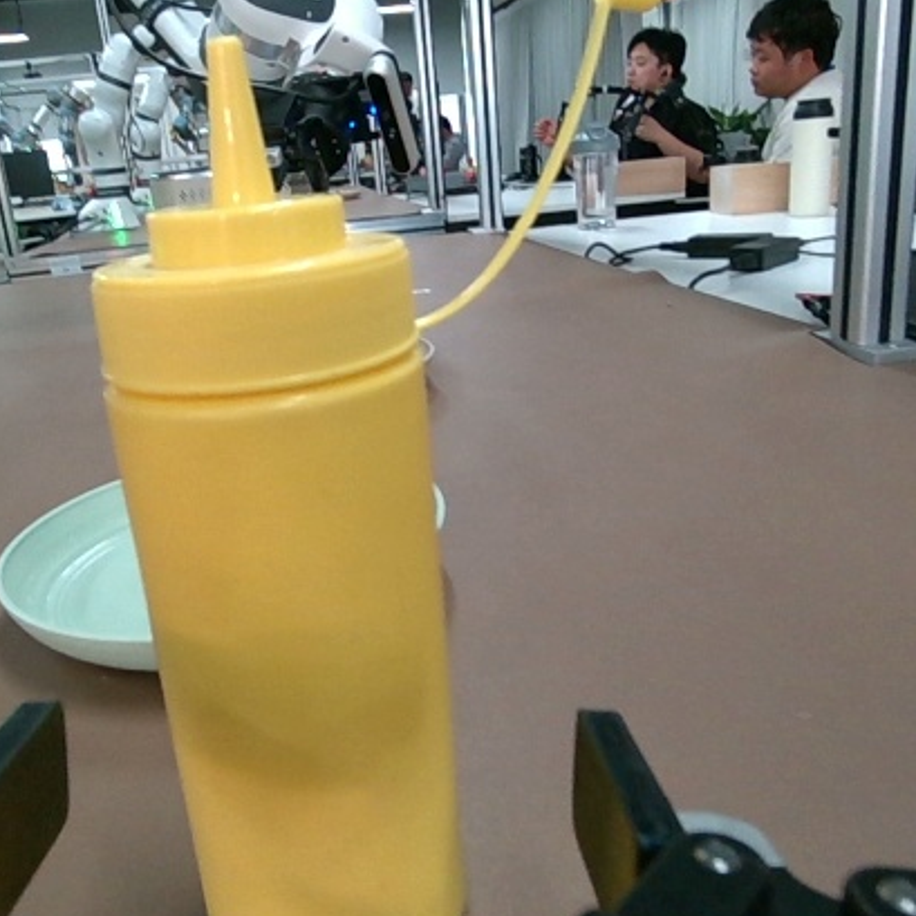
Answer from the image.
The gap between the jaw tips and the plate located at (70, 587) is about 9.9 inches.
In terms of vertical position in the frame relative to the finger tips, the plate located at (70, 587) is further up.
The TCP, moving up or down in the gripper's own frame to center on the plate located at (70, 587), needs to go 1.6 inches down.
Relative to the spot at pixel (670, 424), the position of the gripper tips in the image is lower.
